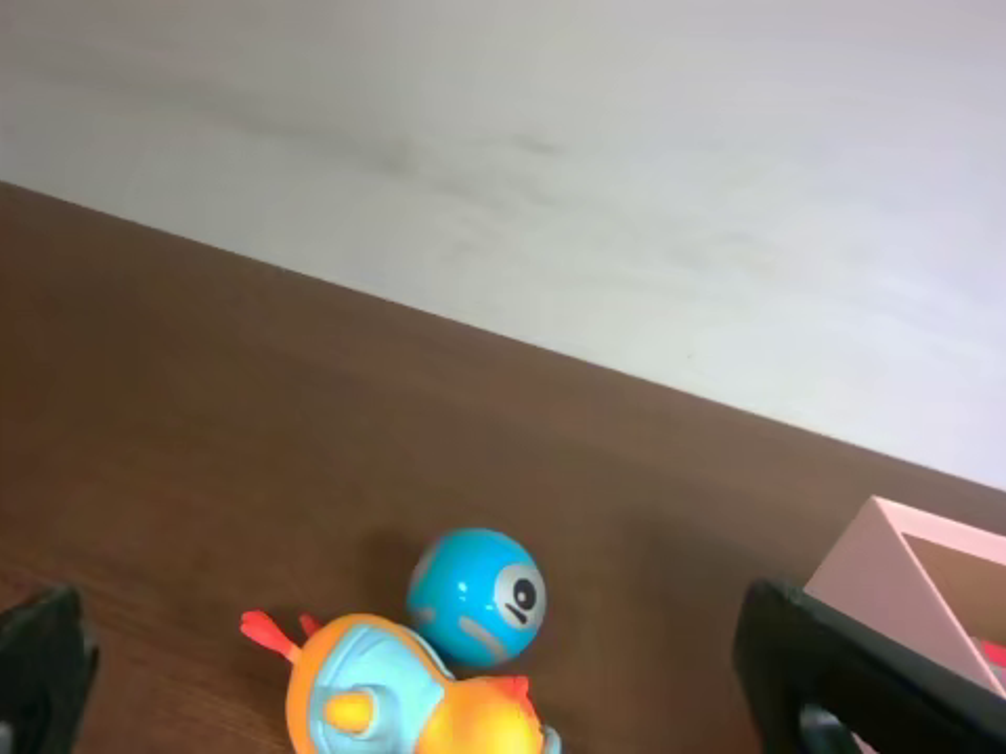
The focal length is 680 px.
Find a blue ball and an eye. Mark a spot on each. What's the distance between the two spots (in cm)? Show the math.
Blue ball: pixel (476, 585), depth ≈ 27.6 cm
Eye: pixel (518, 587), depth ≈ 27.8 cm
Difference in the image plane ≈ 1.7 cm
Depth difference = 27.8 − 27.6 = 0.2 cm
Distance = √(difference in the image plane² + depth difference²) = √(1.7² + 0.2²) = 1.7 cm
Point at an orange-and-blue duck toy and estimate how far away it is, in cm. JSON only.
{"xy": [380, 702], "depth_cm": 22.2}
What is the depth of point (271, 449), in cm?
40.7
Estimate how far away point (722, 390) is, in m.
0.612
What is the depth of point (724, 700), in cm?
32.2
